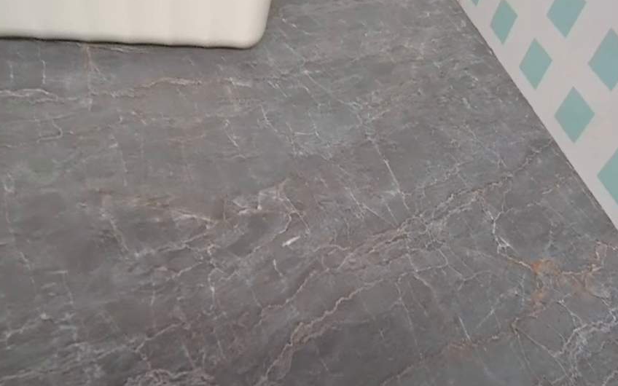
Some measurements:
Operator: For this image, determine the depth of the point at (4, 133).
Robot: around 23.3 centimetres
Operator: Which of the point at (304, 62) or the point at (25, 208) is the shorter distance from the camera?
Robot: the point at (25, 208)
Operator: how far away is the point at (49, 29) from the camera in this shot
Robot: around 26.2 centimetres
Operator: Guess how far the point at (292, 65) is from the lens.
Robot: around 30.4 centimetres
